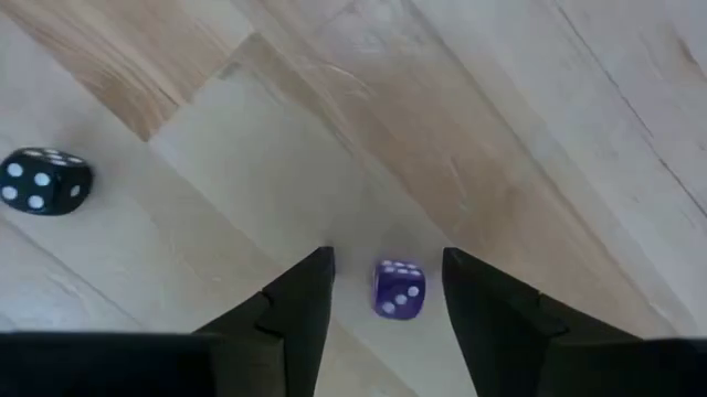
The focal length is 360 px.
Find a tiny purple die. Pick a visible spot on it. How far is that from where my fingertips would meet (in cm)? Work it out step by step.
Where the fingertips would meet: pixel (389, 261), depth ≈ 10.9 cm
Tiny purple die: pixel (399, 289), depth ≈ 10.4 cm
Forward = object depth - fingertip depth = 10.4 - 10.9 = -0.5 cm
Right of the fingertips ≈ 0.2 cm
Down from the fingertips ≈ 0.7 cm
Straight-line distance = √(forward² + right² + down²) = √((-0.5)² + 0.2² + 0.7²) = 0.9 cm
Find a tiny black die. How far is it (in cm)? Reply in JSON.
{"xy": [41, 181], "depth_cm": 8.6}
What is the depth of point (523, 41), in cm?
9.7
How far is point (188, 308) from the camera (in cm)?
10.8
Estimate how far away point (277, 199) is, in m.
0.10
